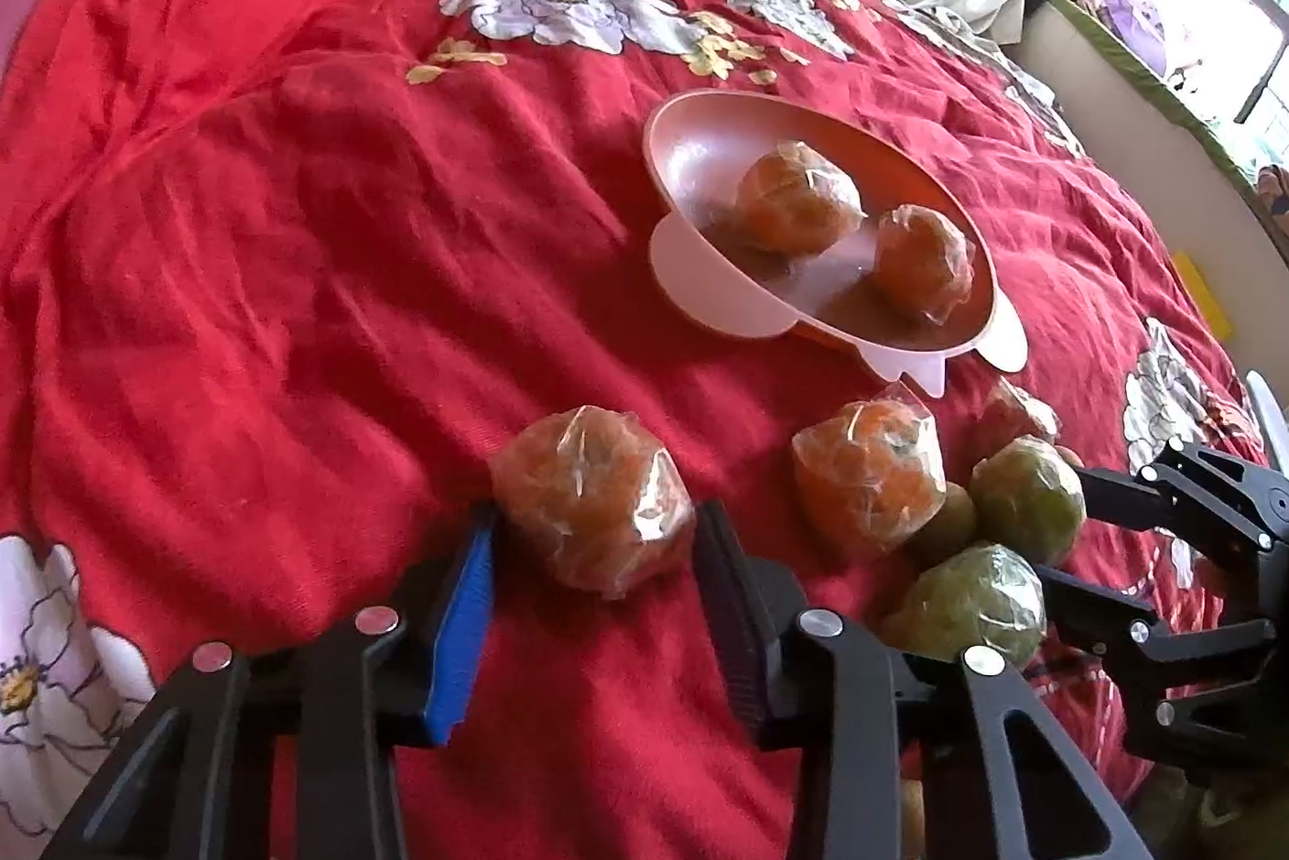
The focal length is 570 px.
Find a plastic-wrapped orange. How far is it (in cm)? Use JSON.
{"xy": [589, 483], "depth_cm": 10.5}
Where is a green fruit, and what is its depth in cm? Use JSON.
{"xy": [1024, 496], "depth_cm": 12.7}
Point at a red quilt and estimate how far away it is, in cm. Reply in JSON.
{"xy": [250, 343], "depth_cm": 13.5}
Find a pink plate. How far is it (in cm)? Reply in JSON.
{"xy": [686, 255], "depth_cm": 15.3}
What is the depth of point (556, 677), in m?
0.10
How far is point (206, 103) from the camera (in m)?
0.20
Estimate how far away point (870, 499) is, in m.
0.12
